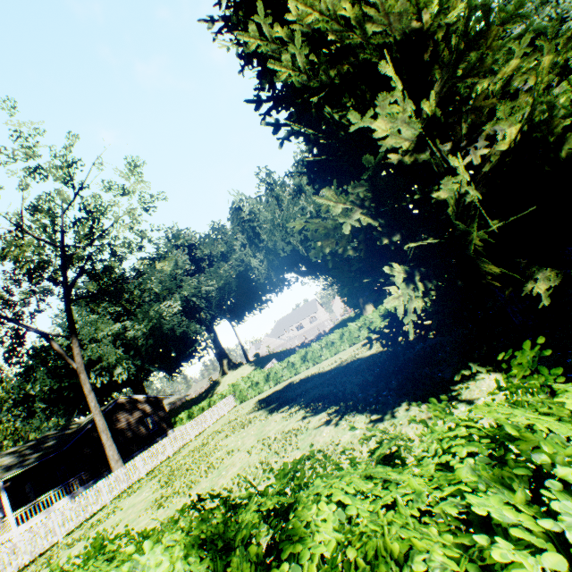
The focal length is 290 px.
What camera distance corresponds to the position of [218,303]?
51.9m

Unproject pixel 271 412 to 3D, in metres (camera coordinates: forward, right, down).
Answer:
(16.59, -0.86, 7.34)

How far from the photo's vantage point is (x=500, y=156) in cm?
570

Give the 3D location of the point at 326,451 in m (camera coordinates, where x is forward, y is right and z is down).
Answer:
(7.49, 1.06, 4.34)

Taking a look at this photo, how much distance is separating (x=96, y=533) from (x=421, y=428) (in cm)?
576

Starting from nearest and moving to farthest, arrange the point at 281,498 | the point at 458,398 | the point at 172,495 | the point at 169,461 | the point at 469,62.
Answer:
the point at 281,498
the point at 469,62
the point at 458,398
the point at 172,495
the point at 169,461

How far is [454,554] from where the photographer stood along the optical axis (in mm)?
1091

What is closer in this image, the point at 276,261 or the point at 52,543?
the point at 52,543

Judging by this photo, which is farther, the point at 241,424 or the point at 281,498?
the point at 241,424

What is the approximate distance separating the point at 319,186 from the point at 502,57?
18.5 feet

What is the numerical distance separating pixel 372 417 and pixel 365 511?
24.2ft

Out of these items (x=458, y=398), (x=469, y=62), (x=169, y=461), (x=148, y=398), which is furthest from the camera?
(x=148, y=398)

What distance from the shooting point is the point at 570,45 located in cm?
575

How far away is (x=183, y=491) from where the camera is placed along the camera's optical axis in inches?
432

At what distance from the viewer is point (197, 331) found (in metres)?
43.1

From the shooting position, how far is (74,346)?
19.9 meters

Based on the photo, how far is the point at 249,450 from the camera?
11336 mm

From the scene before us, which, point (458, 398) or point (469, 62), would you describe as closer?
point (469, 62)

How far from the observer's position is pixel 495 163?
19.0 ft

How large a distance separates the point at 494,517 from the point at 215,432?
71.9ft

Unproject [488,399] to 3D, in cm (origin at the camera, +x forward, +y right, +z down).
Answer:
(574, 406, 229)

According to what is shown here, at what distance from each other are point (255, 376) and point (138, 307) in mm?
23394

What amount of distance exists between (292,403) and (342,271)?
884 cm
